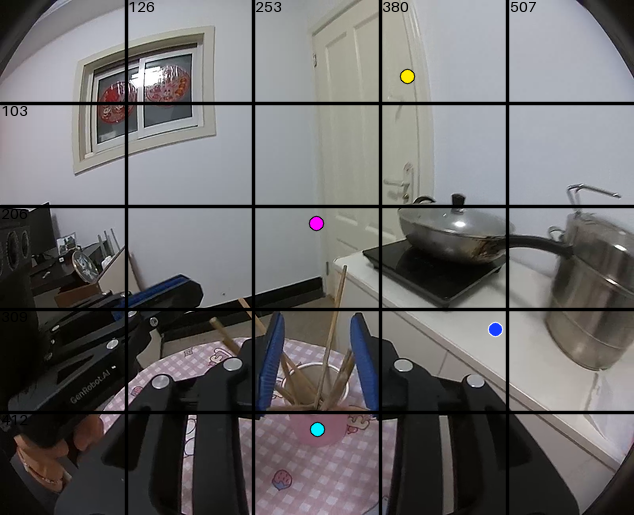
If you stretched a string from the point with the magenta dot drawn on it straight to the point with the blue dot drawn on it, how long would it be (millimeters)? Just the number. 1549
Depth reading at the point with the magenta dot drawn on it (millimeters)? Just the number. 1818
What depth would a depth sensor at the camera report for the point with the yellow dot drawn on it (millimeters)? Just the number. 755
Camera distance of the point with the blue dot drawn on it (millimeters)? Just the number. 358
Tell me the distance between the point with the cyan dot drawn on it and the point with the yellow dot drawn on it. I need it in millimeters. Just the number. 1147
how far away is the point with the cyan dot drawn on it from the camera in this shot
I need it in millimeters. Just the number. 243
